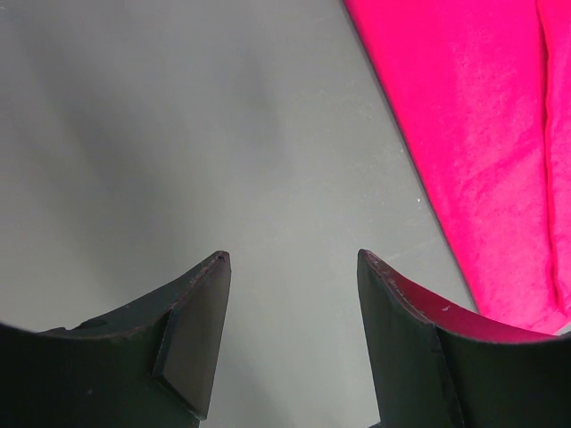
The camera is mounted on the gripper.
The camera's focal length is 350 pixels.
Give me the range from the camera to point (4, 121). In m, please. 0.206m.
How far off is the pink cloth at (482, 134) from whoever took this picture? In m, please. 0.271m.
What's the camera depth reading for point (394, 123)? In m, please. 0.258m.
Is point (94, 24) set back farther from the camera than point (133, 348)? Yes.
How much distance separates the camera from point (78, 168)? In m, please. 0.223m.
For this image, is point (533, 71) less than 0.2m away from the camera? No.
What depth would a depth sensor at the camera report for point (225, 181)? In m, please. 0.246m.
